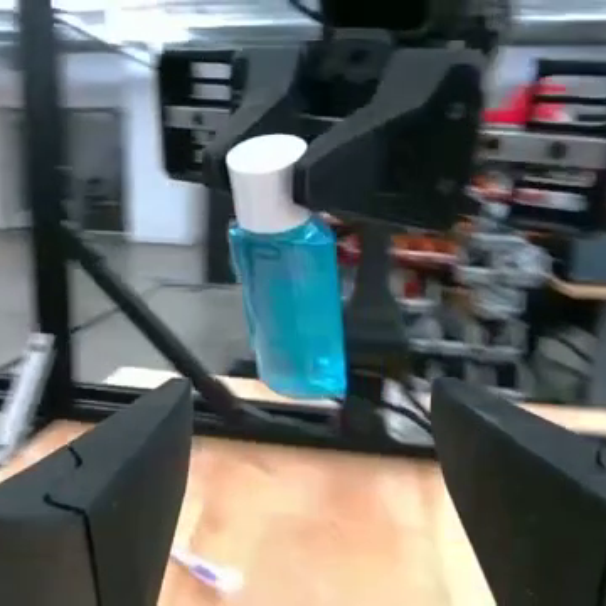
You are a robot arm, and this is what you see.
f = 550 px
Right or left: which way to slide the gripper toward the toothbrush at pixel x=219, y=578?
For the toothbrush at pixel x=219, y=578, it's left.

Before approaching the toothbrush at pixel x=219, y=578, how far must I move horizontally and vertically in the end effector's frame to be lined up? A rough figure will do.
It's 4 centimetres left and 27 centimetres down in the gripper's frame.

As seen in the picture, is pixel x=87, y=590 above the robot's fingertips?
No.

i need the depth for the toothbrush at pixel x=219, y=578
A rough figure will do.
It's about 40 centimetres away.

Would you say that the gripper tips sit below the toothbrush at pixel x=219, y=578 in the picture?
No.

